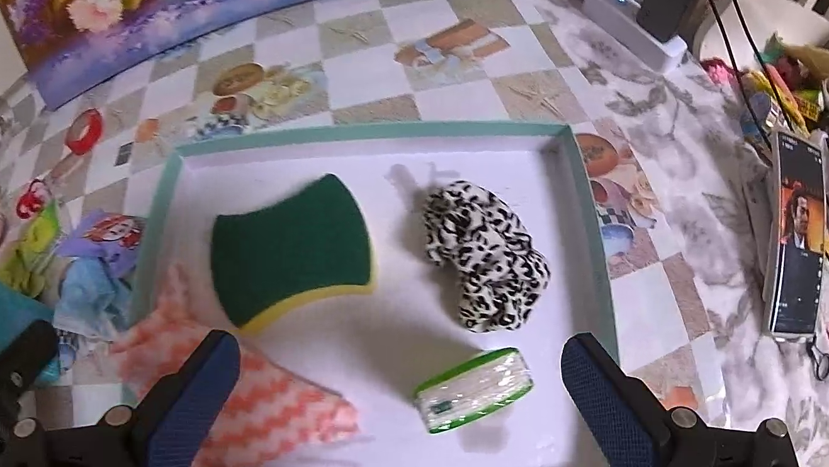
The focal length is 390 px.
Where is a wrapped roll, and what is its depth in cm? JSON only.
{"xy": [476, 391], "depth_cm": 14.3}
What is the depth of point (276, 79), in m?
0.317
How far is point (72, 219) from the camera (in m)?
0.279
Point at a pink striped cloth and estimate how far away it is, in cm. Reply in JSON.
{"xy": [265, 406], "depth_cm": 17.5}
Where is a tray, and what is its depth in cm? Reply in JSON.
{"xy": [587, 219], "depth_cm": 21.8}
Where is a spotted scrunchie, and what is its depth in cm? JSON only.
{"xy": [485, 258], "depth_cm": 19.9}
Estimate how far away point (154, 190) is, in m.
0.281
